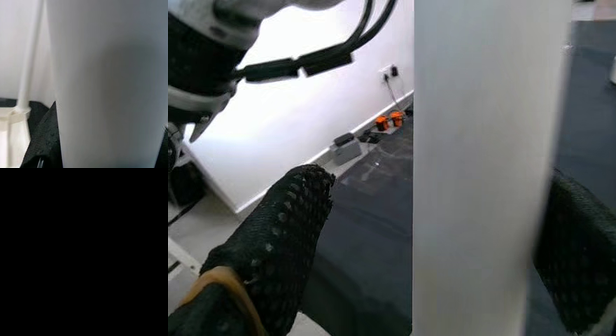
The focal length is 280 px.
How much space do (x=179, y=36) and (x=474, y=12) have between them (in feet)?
0.626

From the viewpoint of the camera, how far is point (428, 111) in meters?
0.066

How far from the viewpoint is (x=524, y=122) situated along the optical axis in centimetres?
6.1

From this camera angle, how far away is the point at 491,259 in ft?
0.229

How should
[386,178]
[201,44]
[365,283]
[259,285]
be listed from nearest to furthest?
[259,285]
[201,44]
[365,283]
[386,178]

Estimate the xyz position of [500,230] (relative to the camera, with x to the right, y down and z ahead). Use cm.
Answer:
(2.6, 1.6, 6.8)

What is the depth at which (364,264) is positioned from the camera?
0.295 meters

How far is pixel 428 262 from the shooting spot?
7.6cm

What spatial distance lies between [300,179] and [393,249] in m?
0.244

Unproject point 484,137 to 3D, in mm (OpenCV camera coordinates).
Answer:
(20, -6, 62)

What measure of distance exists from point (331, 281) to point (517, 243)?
0.863 ft

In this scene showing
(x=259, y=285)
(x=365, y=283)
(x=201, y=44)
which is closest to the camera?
(x=259, y=285)

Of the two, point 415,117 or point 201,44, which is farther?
point 201,44

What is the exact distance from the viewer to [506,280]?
0.072 m

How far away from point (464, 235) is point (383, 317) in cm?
22.4

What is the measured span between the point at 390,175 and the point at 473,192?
13.36 inches

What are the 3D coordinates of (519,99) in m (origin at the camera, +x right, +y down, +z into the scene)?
(0.027, -0.014, 0.059)

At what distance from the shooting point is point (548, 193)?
0.072m

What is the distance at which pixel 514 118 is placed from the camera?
6.0 cm

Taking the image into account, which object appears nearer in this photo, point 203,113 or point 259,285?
point 259,285

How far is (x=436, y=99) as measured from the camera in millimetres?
65
